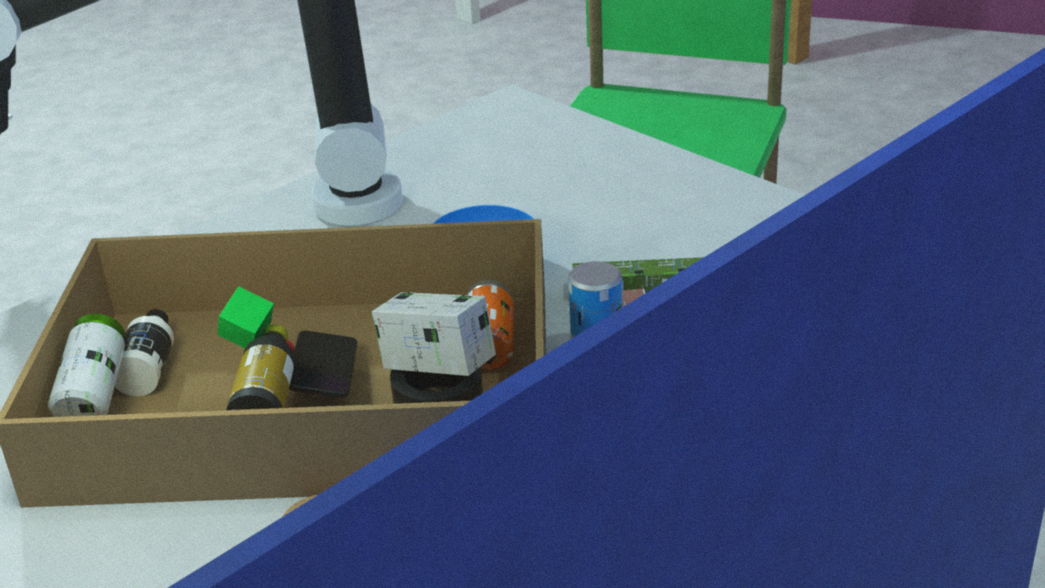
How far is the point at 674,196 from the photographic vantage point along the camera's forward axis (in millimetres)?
2094

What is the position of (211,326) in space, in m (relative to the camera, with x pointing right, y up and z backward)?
(-0.419, -0.044, -1.851)

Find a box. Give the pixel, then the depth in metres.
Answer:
[434,333], 1.592 metres

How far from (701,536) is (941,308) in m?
0.41

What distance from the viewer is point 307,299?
1874mm

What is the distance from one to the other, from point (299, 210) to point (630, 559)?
3.511 ft

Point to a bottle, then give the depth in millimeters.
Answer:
(144, 354), 1705 millimeters

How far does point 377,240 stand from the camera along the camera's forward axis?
5.983ft

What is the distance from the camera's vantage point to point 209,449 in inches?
59.63

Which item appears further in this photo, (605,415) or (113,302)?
(113,302)

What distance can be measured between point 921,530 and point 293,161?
242.0 centimetres

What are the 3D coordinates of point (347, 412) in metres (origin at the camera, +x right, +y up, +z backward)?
(-0.189, -0.128, -1.486)

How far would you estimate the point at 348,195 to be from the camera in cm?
206.8

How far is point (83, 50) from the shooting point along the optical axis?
4.50 meters

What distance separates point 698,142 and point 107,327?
1.38 meters

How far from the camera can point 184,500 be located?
5.100 feet

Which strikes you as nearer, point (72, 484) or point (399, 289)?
point (72, 484)

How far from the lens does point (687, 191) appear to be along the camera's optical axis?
2.10m

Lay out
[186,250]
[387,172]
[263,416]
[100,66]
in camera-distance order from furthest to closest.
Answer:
1. [100,66]
2. [387,172]
3. [186,250]
4. [263,416]
